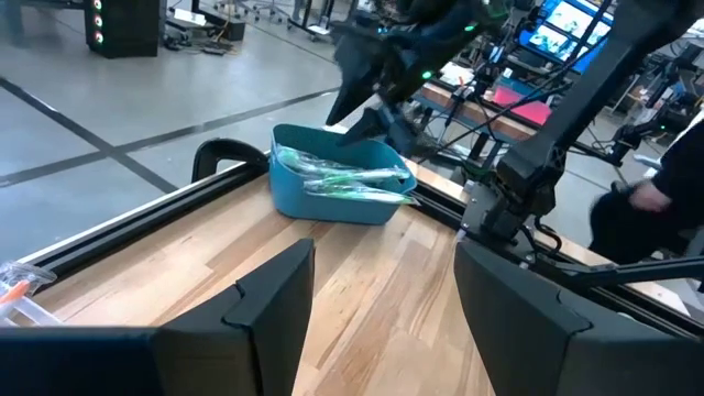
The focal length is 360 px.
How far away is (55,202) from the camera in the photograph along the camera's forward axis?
1465mm

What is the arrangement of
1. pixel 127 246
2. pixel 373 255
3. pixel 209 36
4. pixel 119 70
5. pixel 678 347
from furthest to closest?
pixel 209 36, pixel 119 70, pixel 373 255, pixel 127 246, pixel 678 347

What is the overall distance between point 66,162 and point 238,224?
176.8 centimetres

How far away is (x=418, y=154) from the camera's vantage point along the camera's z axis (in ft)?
1.215

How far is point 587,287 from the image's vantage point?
546 millimetres

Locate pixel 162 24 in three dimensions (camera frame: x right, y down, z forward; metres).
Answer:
(-1.700, -1.560, 3.123)

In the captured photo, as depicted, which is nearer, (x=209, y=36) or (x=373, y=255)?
(x=373, y=255)

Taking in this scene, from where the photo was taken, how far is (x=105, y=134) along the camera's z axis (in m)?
1.970

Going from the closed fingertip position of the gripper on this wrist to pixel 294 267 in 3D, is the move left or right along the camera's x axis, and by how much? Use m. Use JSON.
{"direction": "left", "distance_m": 0.024}

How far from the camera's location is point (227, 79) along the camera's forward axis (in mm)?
3223

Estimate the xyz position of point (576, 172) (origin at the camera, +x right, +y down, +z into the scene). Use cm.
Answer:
(219.9, -28.4, 349.1)

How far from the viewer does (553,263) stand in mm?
562

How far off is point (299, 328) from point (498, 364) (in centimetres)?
4.7

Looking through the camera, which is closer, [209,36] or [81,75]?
[81,75]

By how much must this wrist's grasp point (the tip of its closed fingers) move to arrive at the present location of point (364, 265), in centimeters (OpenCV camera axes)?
(0.3, 6.3, 34.5)

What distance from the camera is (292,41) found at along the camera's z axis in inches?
201.49

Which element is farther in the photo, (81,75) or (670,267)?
(81,75)

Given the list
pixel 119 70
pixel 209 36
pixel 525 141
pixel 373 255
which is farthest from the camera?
pixel 209 36

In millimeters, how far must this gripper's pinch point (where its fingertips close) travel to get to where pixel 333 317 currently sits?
282

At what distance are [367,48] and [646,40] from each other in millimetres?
345

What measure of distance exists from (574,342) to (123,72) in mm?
3325

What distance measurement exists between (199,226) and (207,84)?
2965 millimetres

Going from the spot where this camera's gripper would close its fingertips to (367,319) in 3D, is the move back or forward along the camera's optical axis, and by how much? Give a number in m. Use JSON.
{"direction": "forward", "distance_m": 0.275}

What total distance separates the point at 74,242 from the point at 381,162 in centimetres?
41.5

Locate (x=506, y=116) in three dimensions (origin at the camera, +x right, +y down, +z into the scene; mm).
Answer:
(644, -359, 1500)

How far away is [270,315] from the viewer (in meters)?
0.066

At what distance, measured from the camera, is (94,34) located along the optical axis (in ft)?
8.921
